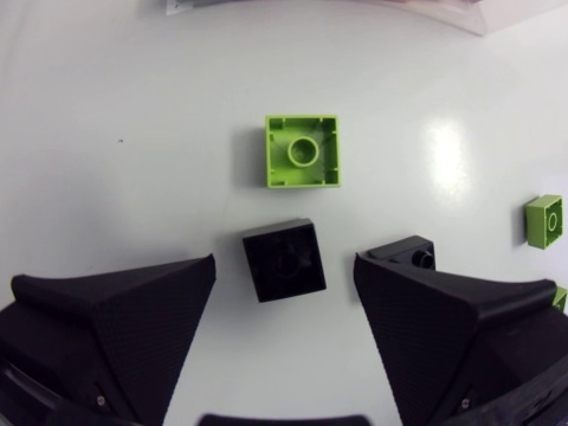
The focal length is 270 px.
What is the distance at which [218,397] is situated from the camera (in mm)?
151

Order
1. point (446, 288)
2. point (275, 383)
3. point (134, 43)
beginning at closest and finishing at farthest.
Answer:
point (446, 288)
point (134, 43)
point (275, 383)

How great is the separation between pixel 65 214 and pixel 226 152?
0.121 meters

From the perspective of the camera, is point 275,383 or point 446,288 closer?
point 446,288

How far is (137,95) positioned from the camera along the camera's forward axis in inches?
5.02

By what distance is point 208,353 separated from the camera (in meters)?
0.146

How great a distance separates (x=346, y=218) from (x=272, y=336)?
0.080 m

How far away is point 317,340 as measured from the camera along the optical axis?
0.146m

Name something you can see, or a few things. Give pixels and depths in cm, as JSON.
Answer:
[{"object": "green brick", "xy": [301, 150], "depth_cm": 11.9}]

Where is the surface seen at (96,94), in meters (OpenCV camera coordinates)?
(-0.119, -0.072, 0.126)

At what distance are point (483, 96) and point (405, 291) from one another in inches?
6.02

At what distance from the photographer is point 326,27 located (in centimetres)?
12.4

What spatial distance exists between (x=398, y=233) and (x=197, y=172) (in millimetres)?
113

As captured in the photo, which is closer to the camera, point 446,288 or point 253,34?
point 446,288

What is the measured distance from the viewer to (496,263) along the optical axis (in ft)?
0.469

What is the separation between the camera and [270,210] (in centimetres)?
13.6

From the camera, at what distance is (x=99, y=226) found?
0.136 meters

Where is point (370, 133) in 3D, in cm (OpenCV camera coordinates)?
(4.6, -4.2, 13.2)
